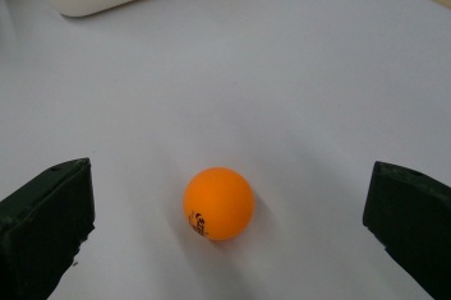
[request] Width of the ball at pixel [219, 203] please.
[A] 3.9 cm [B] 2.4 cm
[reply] [A] 3.9 cm
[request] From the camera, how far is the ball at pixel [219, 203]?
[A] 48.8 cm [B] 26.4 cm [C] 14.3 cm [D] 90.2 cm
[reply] [C] 14.3 cm
